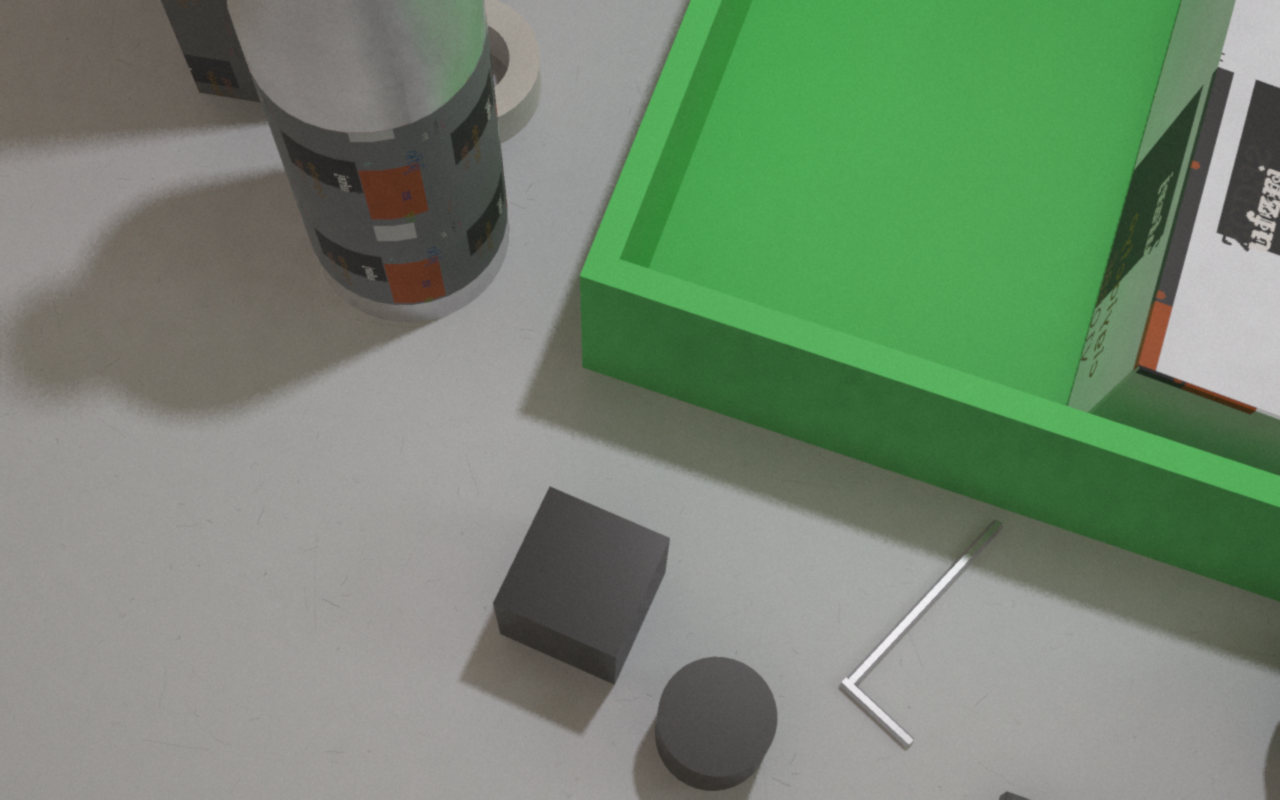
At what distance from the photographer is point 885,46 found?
64.2 centimetres

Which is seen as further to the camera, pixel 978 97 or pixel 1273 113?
pixel 978 97

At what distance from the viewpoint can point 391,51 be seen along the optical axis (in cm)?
45.2

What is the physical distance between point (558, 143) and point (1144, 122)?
21.5cm

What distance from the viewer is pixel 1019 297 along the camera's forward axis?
606 mm

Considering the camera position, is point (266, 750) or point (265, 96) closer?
point (265, 96)

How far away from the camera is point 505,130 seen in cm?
62.0

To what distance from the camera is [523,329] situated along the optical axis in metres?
0.601

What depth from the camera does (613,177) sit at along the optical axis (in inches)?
24.54

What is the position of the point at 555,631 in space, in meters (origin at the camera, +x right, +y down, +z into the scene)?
(-0.026, 0.070, 0.522)

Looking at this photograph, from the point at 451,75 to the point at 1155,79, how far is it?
0.970 feet

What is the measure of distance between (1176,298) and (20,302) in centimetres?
38.6

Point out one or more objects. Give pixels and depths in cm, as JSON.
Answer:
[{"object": "hex key", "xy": [904, 627], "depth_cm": 56.3}]

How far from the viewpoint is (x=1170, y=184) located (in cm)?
55.5

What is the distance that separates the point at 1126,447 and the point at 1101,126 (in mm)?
168

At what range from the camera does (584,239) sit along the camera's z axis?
2.015 ft

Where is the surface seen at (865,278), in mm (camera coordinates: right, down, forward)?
(79, -43, 608)
